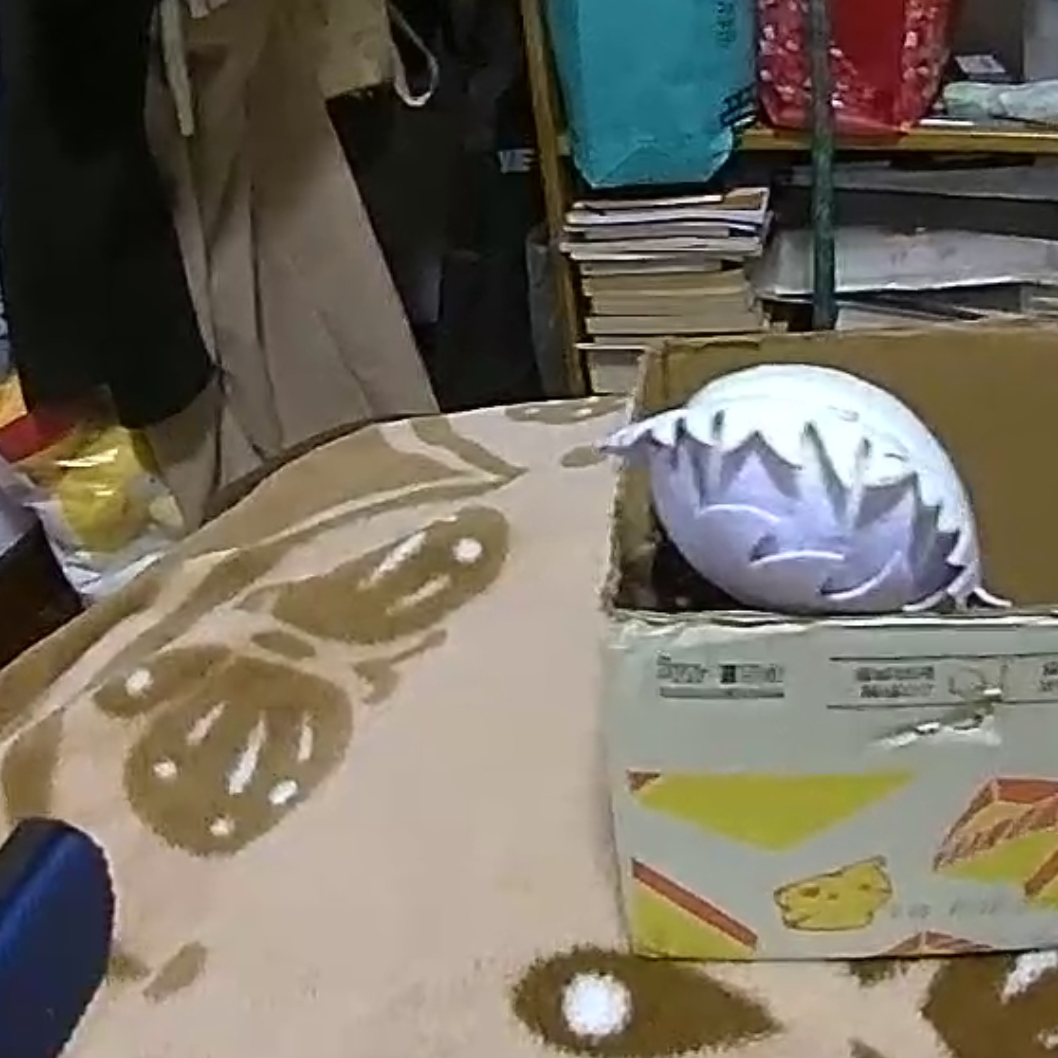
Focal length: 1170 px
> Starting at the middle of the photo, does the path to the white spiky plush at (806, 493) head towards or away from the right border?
Towards.
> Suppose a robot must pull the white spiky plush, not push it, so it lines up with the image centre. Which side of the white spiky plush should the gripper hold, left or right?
Left.
